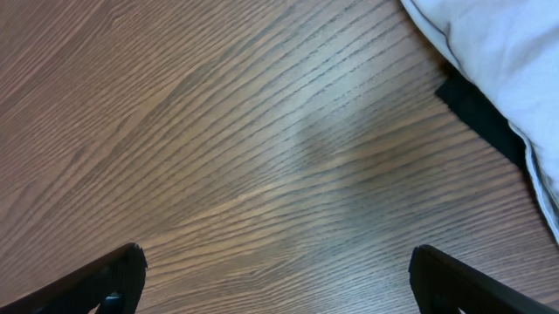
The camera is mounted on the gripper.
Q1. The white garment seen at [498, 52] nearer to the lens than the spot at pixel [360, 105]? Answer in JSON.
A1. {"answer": true}

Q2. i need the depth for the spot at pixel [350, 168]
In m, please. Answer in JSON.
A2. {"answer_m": 0.233}

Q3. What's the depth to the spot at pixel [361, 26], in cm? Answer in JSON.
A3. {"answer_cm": 21.1}

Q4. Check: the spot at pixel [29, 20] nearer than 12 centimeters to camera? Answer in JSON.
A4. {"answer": false}

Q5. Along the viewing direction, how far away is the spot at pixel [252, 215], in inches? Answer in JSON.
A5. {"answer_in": 10.5}

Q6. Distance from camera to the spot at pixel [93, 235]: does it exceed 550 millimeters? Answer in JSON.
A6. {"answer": false}

